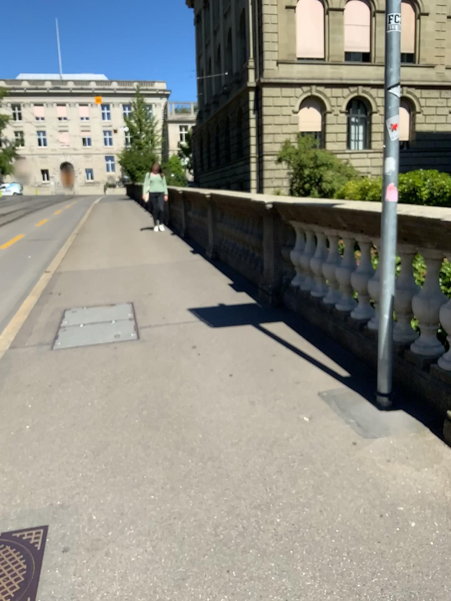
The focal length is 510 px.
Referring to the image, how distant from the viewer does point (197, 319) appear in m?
4.71

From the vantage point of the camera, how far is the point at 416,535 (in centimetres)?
186

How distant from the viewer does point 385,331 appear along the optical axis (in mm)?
3146

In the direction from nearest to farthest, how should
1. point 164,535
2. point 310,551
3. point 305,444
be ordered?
point 310,551 < point 164,535 < point 305,444

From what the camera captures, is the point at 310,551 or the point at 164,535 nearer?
the point at 310,551

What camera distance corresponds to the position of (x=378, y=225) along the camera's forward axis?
10.3ft

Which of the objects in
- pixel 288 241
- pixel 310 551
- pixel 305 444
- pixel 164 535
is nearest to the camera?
pixel 310 551

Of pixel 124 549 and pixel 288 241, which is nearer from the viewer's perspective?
pixel 124 549

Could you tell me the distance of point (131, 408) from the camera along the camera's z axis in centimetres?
299

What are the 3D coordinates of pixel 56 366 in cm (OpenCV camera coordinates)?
(-125, 50, 373)

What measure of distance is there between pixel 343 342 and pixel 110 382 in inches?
67.4

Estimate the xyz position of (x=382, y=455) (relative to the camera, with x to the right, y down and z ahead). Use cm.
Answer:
(73, 73, 237)

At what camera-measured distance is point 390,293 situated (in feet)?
10.2

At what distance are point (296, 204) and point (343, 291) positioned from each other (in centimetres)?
94

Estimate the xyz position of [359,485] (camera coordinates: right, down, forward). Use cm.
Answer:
(56, 80, 215)

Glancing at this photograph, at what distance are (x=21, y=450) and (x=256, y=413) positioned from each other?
1.25 meters

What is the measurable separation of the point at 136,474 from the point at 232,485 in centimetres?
46

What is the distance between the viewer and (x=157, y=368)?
358 centimetres

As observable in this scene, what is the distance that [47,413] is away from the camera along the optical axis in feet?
9.78

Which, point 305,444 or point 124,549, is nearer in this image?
point 124,549

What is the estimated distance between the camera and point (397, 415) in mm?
2734

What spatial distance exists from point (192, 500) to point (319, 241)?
268 cm

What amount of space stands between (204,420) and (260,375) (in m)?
0.68
